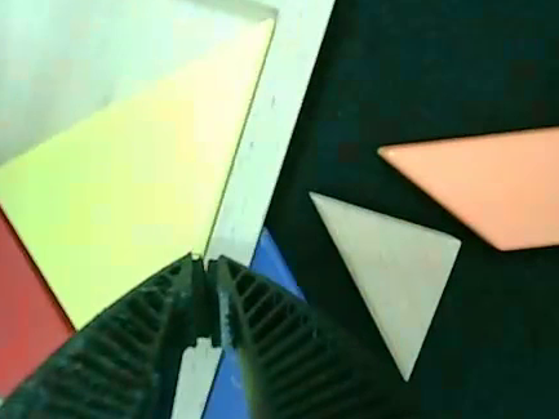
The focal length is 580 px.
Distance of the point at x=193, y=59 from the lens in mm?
Approximately 129 millimeters.
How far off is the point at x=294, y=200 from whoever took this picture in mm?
Roughly 137 millimeters from the viewpoint.
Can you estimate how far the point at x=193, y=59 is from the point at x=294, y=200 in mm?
I'd say 40 millimeters.
